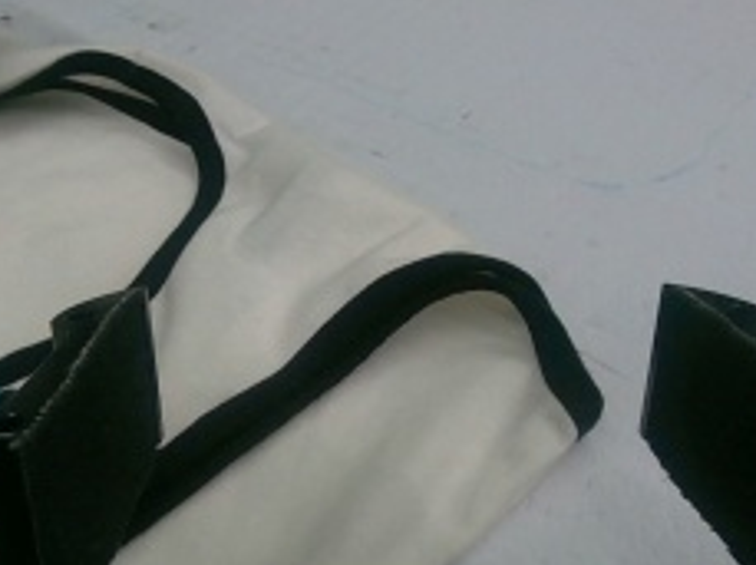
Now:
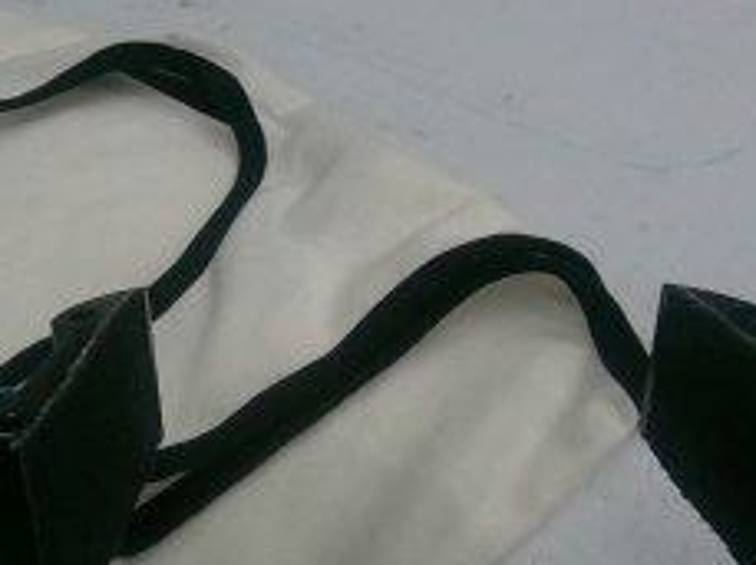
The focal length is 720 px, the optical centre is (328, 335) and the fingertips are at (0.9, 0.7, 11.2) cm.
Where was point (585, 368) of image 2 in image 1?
[527, 385]
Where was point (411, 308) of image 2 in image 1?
[359, 327]
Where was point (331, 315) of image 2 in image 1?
[281, 335]
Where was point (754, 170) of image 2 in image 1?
[703, 186]
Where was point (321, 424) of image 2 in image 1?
[266, 444]
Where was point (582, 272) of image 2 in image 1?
[527, 290]
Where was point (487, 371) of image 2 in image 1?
[430, 389]
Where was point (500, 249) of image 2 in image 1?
[447, 267]
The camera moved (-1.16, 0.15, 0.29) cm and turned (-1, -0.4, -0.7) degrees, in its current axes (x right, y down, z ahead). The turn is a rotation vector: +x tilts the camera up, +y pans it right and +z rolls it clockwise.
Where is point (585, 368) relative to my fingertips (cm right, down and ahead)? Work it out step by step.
In image 1: (527, 385)
Lens distortion: small
With the camera's turn undone = (527, 385) rotated by (1, 0.4, 0.7) degrees = (532, 375)
Parallax in x = 532 - 585 = -53 px
Pixels from centre = 532 - 328 = 204 px
Depth = (focal length * move right - pixels from centre * move ahead) / parallax = (720 * (-1.16) - 204 * 0.29) / (-53) = (-835.2 - 59.16) / (-53) = -894.36 / (-53) = 16.9 cm
Right of the camera = (x - centre x) * depth / focal length = (585 - 328) * 16.9 / 720 = 6.0 cm
Down from the camera = (y - centre y) * depth / focal length = (368 - 335) * 16.9 / 720 = 0.8 cm
Offset = (right, down, depth) - fingertips = (6.0, 0.8, 16.9) - (0.9, 0.7, 11.2) = (5.1, 0.1, 5.7) cm
Between the fingers? no
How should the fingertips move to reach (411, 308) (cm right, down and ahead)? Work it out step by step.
In image 1: (359, 327)
Lens distortion: small
With the camera's turn undone = (359, 327) rotated by (1, 0.4, 0.7) degrees = (364, 315)
Parallax in x = 364 - 411 = -47 px
Pixels from centre = 364 - 328 = 36 px
Depth = (focal length * move right - pixels from centre * move ahead) / parallax = (720 * (-1.16) - 36 * 0.29) / (-47) = (-835.2 - 10.44) / (-47) = -845.64 / (-47) = 18.0 cm
Right of the camera = (x - centre x) * depth / focal length = (411 - 328) * 18.0 / 720 = 2.1 cm
Down from the camera = (y - centre y) * depth / focal length = (308 - 335) * 18.0 / 720 = -0.7 cm
Offset = (right, down, depth) - fingertips = (2.1, -0.7, 18.0) - (0.9, 0.7, 11.2) = (1.2, -1.4, 6.8) cm
Between the fingers? no
